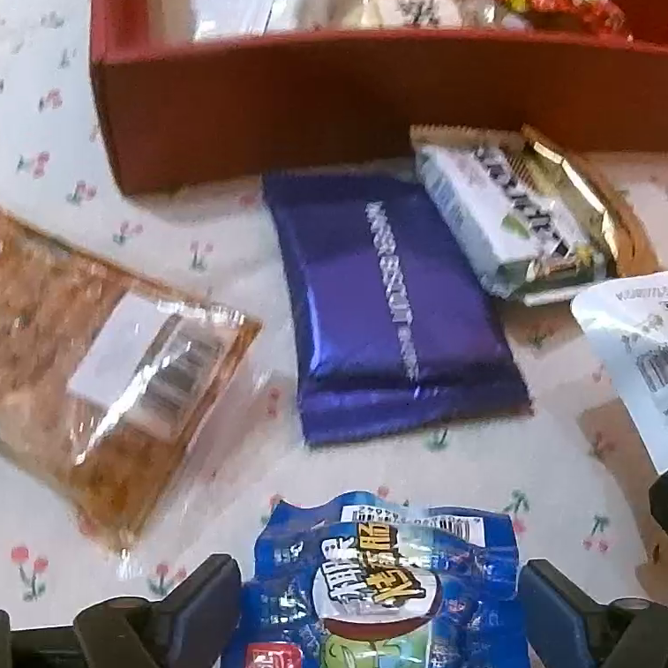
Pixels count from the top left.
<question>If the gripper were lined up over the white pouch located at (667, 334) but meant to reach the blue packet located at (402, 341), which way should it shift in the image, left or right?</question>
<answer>left</answer>
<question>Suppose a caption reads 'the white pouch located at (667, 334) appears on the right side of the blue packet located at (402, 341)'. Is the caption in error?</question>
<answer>no</answer>
